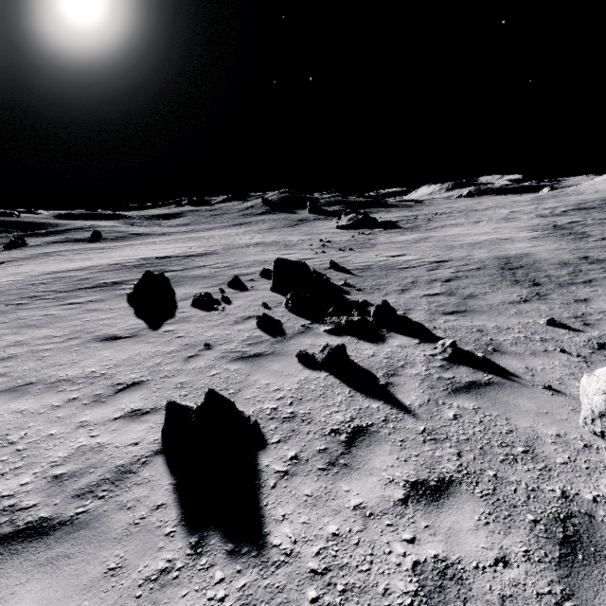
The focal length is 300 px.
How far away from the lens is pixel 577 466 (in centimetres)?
334

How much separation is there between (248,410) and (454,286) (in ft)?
31.4

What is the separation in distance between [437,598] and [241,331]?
255 inches

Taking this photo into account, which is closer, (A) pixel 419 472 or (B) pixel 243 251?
(A) pixel 419 472

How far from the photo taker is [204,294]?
11.1 metres

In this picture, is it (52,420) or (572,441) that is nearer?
(572,441)

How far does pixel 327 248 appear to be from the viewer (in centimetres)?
2355

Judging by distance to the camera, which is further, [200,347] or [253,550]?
[200,347]

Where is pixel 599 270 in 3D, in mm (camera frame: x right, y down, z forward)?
(11626, -1279, 11867)

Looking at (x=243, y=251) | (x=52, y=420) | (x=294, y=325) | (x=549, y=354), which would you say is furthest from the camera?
(x=243, y=251)

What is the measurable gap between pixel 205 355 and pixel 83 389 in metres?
2.21

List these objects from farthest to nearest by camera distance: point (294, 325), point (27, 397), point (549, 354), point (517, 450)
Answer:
point (294, 325), point (549, 354), point (27, 397), point (517, 450)

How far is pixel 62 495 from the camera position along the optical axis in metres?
3.21

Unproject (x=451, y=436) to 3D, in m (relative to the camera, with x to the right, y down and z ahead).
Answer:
(1.90, 1.70, 3.88)

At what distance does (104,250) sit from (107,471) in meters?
36.0

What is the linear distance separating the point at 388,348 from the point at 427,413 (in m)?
2.23

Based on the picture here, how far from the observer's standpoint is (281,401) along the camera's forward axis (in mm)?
4777

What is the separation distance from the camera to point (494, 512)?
9.41 feet

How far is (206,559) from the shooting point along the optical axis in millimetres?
2529

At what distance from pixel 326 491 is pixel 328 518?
30 centimetres

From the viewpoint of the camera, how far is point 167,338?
7.78m

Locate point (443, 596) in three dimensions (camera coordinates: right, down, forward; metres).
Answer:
(1.03, 2.16, 2.23)

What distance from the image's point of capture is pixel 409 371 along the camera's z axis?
18.0 ft
